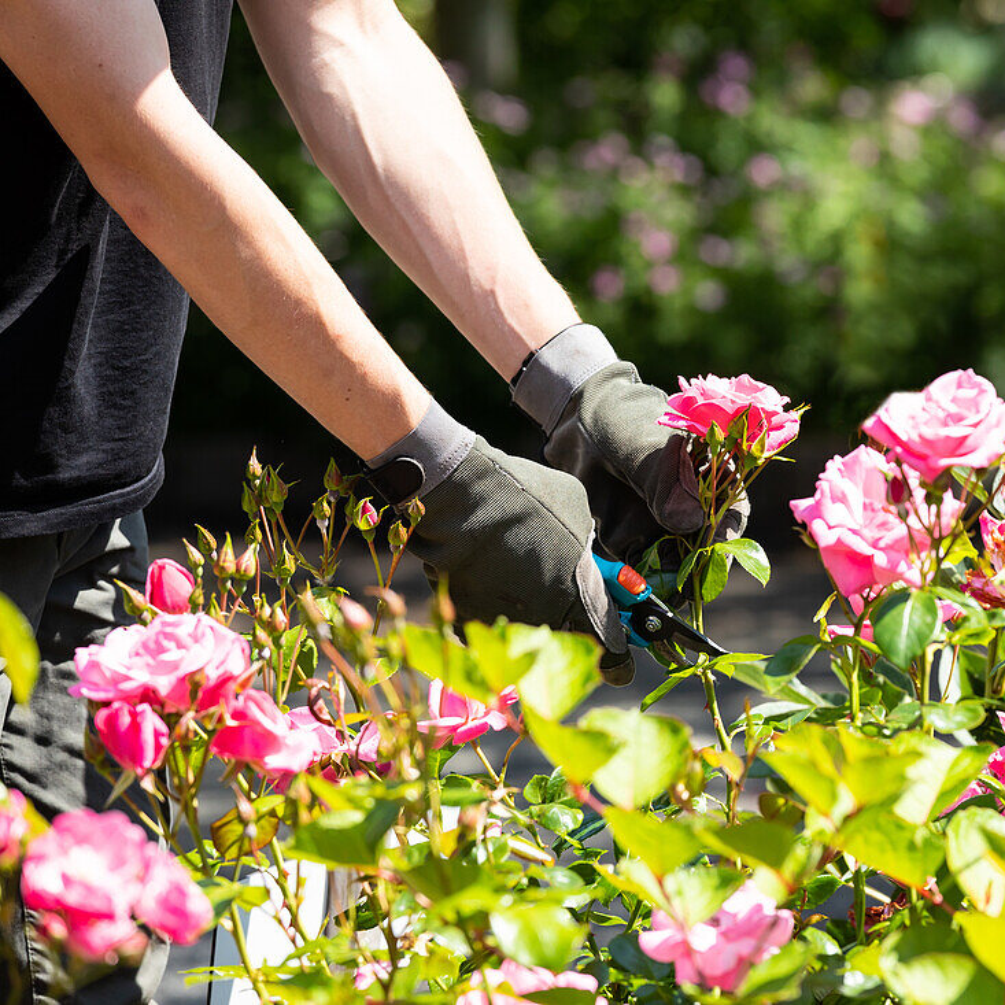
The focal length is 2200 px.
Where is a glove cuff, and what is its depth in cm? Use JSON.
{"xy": [420, 458], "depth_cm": 124.9}
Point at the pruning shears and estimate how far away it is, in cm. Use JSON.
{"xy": [650, 612], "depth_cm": 124.6}
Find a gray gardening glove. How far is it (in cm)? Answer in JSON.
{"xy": [503, 534], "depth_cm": 124.8}
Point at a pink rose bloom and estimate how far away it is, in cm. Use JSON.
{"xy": [165, 664], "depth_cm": 90.8}
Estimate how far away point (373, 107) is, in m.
1.456
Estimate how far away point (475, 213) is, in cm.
144.0
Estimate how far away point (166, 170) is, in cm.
116.2
